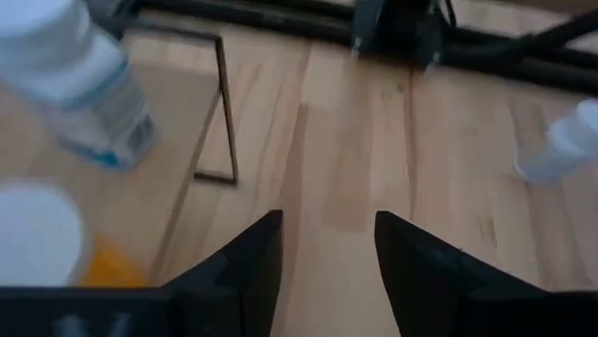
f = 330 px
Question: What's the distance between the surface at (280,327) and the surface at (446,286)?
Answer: 24.7 cm

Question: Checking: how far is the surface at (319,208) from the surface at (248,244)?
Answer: 26.2 cm

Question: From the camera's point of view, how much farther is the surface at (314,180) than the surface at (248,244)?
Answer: 27.5 cm

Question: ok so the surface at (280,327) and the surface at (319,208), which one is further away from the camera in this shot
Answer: The surface at (319,208)

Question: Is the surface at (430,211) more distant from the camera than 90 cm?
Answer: No

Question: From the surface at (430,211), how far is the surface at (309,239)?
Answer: 13.5 cm

